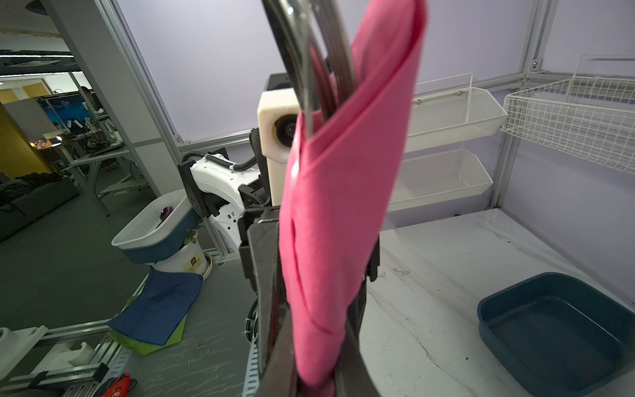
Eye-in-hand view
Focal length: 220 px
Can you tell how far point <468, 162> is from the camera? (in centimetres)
67.4
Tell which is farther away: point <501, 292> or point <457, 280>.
point <457, 280>
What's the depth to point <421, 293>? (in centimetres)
57.6
